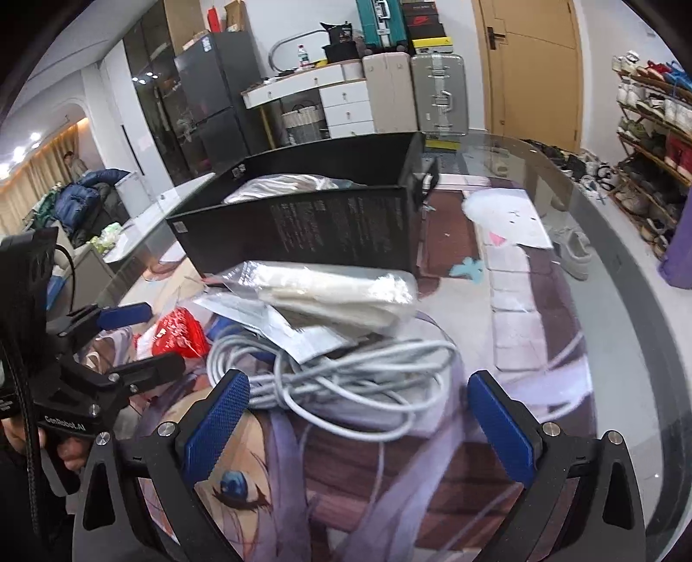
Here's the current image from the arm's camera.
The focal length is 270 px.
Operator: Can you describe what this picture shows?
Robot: An open gripper with blue pads faces a coiled pale cable, clear plastic packets and a black open box on an illustrated mat, with another gripper at the left and suitcases and a shoe rack in the room behind.
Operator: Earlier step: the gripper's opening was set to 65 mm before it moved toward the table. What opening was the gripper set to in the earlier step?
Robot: 65 mm
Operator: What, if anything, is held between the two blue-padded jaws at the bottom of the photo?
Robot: Nothing, the jaws are open
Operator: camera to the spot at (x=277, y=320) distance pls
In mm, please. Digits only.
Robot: 128
